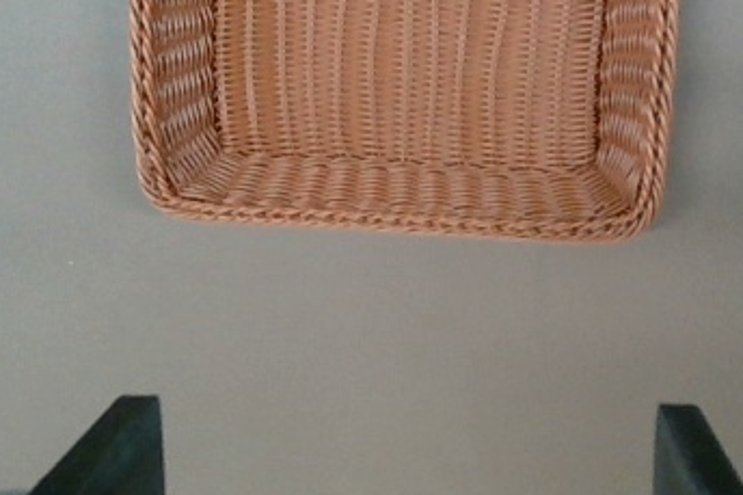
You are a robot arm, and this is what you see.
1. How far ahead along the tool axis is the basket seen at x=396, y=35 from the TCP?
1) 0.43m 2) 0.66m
1)
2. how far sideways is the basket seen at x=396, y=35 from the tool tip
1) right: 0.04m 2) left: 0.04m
2)
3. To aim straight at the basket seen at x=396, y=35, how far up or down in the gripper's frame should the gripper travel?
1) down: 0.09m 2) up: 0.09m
2)
